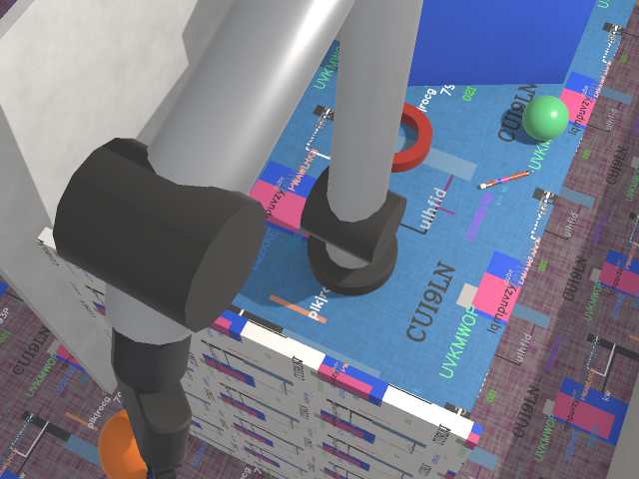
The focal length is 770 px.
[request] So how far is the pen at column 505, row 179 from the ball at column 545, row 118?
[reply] 104 millimetres
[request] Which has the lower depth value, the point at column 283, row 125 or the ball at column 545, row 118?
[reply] the point at column 283, row 125
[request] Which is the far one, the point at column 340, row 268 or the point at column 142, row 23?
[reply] the point at column 142, row 23
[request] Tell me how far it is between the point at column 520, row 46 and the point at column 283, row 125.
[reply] 738 millimetres
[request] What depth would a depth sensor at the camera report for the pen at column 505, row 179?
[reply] 1134 millimetres
